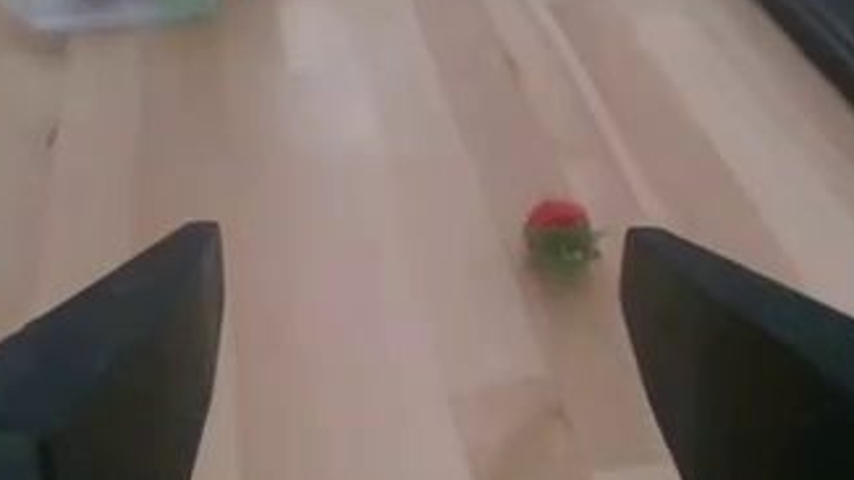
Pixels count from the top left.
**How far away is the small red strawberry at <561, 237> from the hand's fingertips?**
328mm

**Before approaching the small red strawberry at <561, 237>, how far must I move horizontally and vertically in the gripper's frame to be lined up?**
right 98mm, down 137mm

